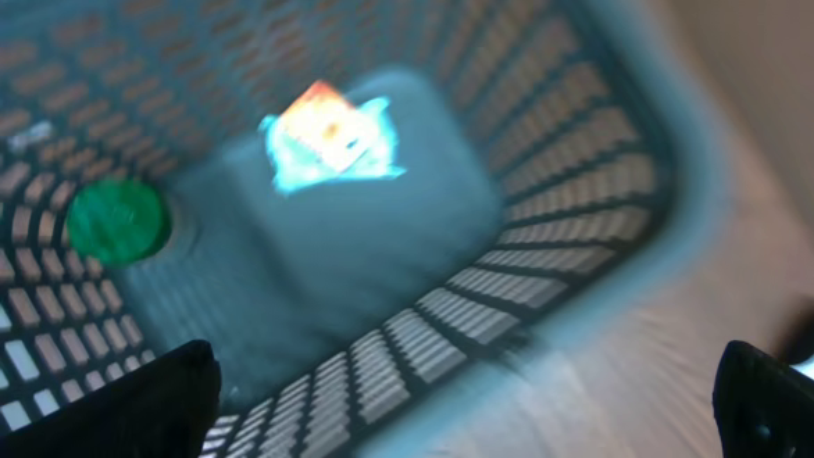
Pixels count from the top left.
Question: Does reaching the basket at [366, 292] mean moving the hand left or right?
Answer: left

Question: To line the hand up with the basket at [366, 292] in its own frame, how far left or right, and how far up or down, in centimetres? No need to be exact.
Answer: 8 cm left, 20 cm down

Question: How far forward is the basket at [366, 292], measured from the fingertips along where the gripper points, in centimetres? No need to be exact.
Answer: roughly 30 cm

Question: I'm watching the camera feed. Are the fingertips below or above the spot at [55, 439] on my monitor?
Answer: above

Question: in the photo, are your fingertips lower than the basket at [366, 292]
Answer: yes

